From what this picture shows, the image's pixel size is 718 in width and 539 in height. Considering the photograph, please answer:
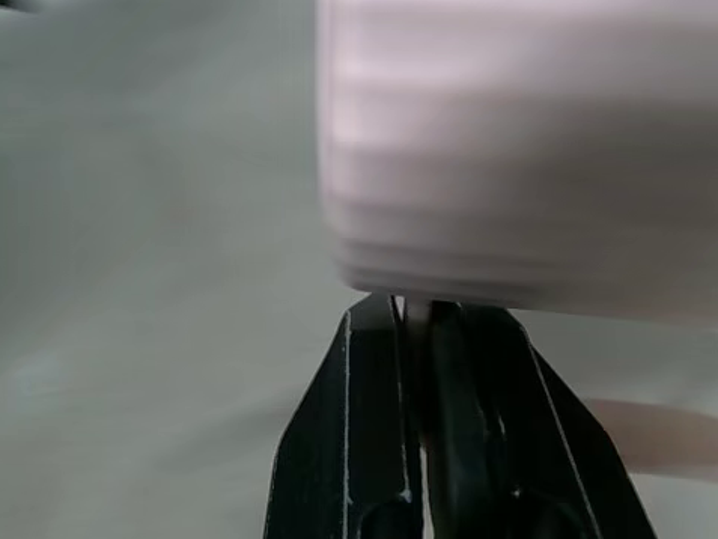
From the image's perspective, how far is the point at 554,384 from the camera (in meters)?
0.07

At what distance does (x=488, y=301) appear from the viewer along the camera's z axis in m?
0.07

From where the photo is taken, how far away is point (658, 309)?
0.210ft

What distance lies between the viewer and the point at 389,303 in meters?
0.08

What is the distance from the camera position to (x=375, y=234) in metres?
0.06

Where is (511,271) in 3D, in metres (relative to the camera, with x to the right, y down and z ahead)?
(0.016, 0.000, 0.062)

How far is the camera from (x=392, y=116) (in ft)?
0.19

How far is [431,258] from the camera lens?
62mm

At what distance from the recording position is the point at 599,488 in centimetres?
6.1

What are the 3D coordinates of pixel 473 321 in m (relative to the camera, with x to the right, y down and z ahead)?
(0.014, 0.007, 0.075)

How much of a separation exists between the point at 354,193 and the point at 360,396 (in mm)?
23

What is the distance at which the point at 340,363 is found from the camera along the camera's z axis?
0.234 ft

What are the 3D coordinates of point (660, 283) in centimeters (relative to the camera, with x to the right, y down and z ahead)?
(3.1, 0.1, 6.1)

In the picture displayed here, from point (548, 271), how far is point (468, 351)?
0.01 m
